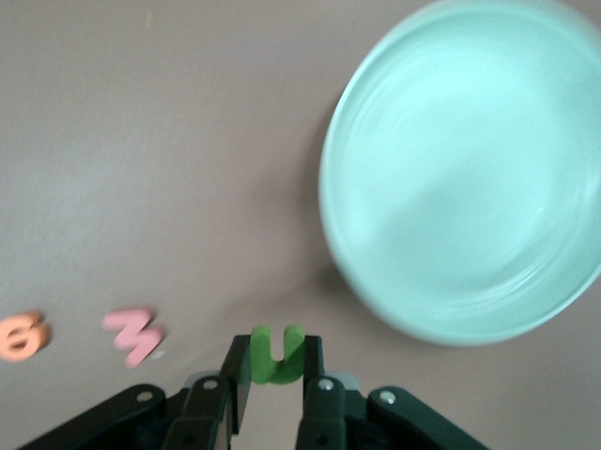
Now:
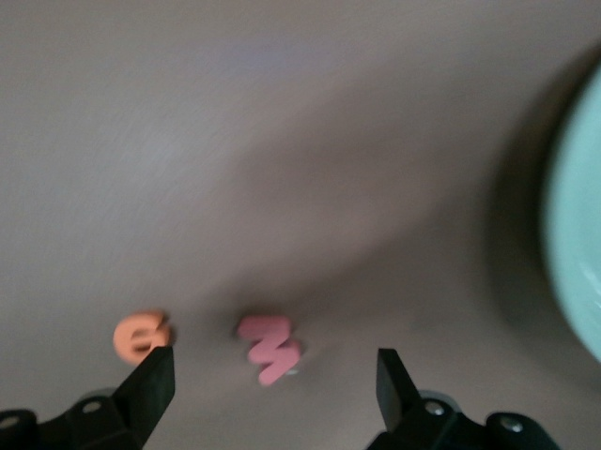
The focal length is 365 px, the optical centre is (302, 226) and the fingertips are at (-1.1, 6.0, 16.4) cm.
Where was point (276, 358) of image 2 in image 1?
[139, 342]
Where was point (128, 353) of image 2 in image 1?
[4, 351]
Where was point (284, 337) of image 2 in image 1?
[143, 324]
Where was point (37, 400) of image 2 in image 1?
out of view
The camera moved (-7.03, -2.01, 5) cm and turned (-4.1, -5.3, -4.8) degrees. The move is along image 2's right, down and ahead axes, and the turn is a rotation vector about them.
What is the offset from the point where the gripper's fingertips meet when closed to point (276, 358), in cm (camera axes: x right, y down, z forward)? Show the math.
Match in image 1: (139, 342)
Lens distortion: small
Corrected for the turn = (139, 342) rotated by (4.1, 5.3, 4.8) degrees = (173, 298)
Parallax in x = 173 - 276 = -103 px
Pixels from centre = 173 - 302 = -129 px
Depth = (focal length · move right - pixels from centre · move ahead) / parallax = (365 · (-7.03) - (-129) · 5) / (-103) = (-2565.95 - (-645)) / (-103) = -1920.95 / (-103) = 18.7 cm
Right of the camera = (x - centre x) · depth / focal length = (276 - 302) · 18.7 / 365 = -1.3 cm
Down from the camera = (y - centre y) · depth / focal length = (358 - 226) · 18.7 / 365 = 6.8 cm
From the fingertips = (right, down, depth) - fingertips = (-1.3, 6.8, 18.7) - (-1.1, 6.0, 16.4) = (-0.2, 0.8, 2.3) cm
Would closing now pinch that exact spot? no
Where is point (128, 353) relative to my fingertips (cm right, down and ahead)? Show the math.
Match in image 1: (4, 351)
Lens distortion: small
Corrected for the turn = (4, 351) rotated by (4.1, 5.3, 4.8) degrees = (54, 294)
Parallax in x = 54 - 128 = -74 px
Pixels from centre = 54 - 302 = -248 px
Depth = (focal length · move right - pixels from centre · move ahead) / parallax = (365 · (-7.03) - (-248) · 5) / (-74) = (-2565.95 - (-1240)) / (-74) = -1325.95 / (-74) = 17.9 cm
Right of the camera ≈ -8.7 cm
Down from the camera ≈ 6.4 cm
From the fingertips = (right, down, depth) - fingertips = (-8.7, 6.4, 17.9) - (-1.1, 6.0, 16.4) = (-7.6, 0.4, 1.5) cm
Would closing now pinch that exact spot? no
